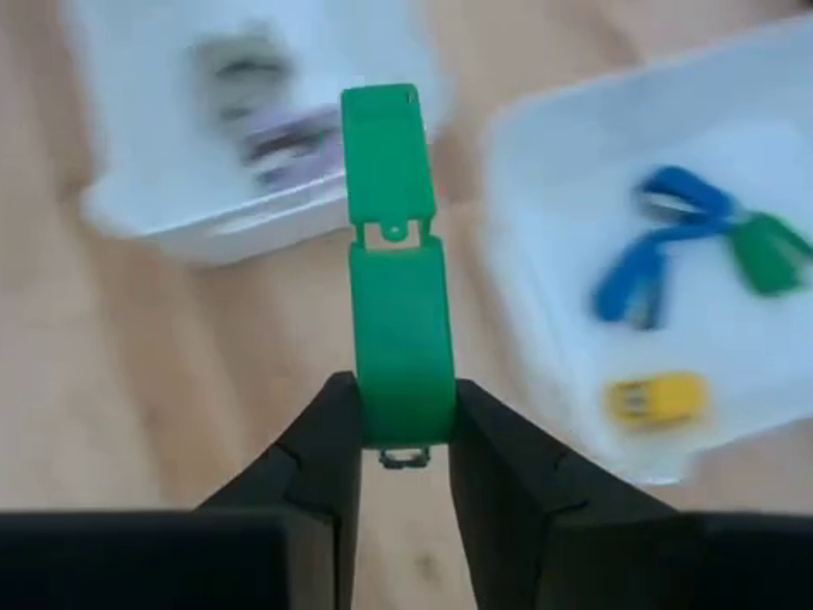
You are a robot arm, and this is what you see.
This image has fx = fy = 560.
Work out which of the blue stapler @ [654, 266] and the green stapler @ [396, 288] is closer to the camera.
the green stapler
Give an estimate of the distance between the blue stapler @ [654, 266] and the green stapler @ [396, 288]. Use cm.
20.0 centimeters
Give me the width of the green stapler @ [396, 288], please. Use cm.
1.6 centimeters
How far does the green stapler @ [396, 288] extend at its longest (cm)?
6.7 centimeters
